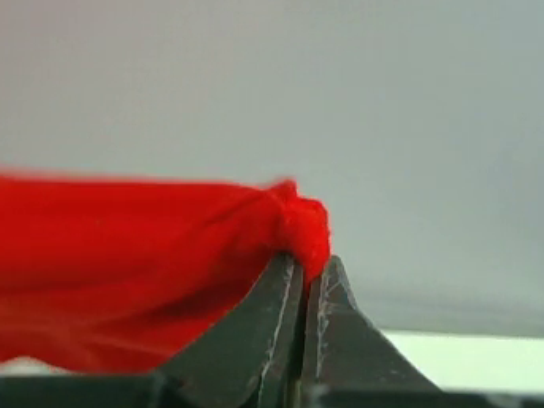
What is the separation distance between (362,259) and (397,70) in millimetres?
251

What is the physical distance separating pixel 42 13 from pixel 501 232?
45.4cm

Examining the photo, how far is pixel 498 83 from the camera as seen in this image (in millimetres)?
428

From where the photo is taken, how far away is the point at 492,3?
37.1 centimetres

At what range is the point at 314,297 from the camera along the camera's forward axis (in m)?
0.111

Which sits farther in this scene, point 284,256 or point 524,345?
point 524,345

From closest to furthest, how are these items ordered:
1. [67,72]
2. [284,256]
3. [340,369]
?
[340,369]
[284,256]
[67,72]

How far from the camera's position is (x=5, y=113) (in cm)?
41.5

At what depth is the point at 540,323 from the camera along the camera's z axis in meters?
0.818

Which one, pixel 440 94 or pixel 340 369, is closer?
pixel 340 369

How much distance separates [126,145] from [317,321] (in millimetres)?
373

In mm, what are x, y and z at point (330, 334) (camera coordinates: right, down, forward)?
(9, 19, 93)

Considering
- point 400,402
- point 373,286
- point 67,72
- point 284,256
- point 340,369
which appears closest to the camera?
point 400,402

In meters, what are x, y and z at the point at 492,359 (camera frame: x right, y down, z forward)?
(0.277, 0.196, 0.763)

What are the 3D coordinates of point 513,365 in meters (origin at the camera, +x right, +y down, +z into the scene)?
(0.307, 0.206, 0.770)

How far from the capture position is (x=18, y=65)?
38.4 cm

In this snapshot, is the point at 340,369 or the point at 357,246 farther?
the point at 357,246

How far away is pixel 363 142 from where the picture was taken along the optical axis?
469 millimetres

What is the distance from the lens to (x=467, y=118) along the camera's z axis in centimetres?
45.6

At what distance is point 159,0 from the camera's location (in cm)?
35.3

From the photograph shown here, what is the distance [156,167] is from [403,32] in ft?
0.675

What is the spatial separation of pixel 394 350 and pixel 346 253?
51.8 cm

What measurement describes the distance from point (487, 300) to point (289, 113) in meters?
0.426
